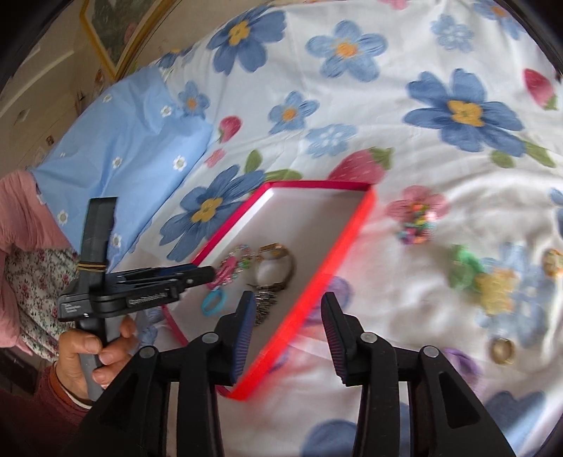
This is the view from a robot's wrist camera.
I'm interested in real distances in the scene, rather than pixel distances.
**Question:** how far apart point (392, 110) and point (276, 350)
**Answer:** 484 millimeters

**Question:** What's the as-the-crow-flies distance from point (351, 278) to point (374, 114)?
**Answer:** 376 millimeters

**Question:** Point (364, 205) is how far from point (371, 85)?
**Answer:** 350 millimeters

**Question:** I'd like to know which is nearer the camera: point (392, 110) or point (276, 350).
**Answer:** Point (276, 350)

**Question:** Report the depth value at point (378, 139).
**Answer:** 342 millimeters

